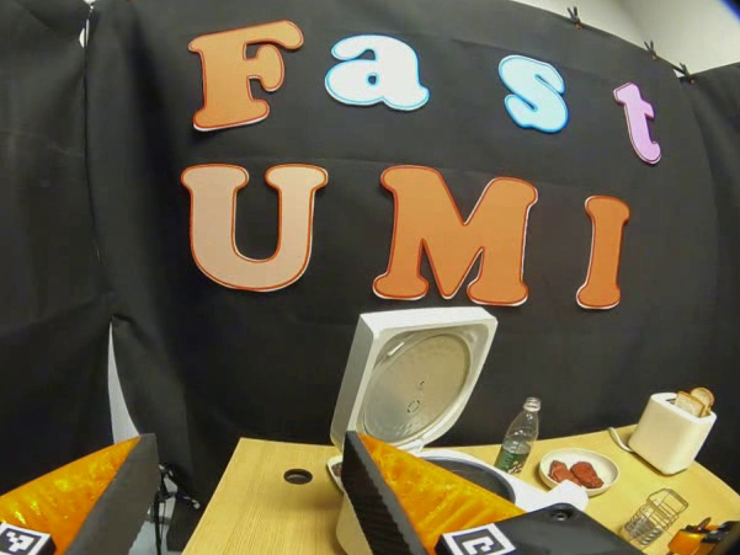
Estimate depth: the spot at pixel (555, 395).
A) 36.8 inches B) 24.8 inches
A
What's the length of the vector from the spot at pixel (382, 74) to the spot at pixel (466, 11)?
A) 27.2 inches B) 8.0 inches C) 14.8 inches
C
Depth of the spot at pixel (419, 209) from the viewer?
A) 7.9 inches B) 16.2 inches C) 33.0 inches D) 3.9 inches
C
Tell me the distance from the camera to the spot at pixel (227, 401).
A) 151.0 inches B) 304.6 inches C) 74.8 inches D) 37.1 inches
D
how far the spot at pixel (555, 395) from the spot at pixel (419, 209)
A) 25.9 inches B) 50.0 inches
A
